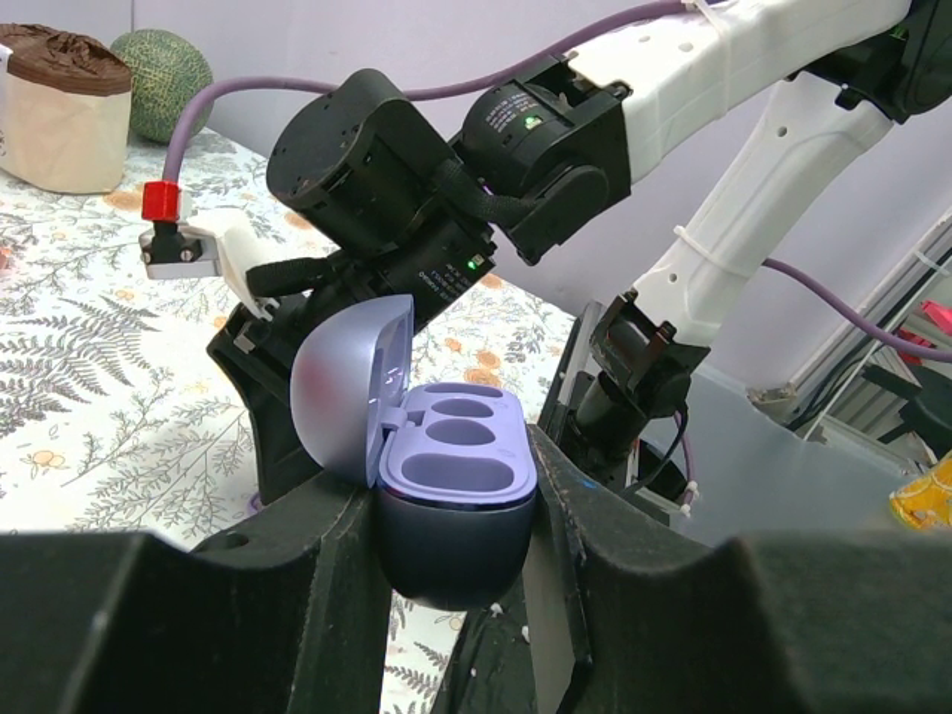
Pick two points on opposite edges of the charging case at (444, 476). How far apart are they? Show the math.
Physical size ≈ 5.5 cm
Opposite edges: (340, 313), (513, 584)
Size in pixels = √((513 - 340)² + (584 - 313)²) = 322 px
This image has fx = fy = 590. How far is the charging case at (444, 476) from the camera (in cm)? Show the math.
Distance = focal length · physical size / size in pixels = 590 · 5.5 / 322 = 10.1 cm
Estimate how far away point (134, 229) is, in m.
0.55
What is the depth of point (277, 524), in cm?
8.0
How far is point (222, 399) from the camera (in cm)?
43.0
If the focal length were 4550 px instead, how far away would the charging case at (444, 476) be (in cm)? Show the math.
Distance = focal length · physical size / size in pixels = 4550 · 5.5 / 322 = 77.7 cm
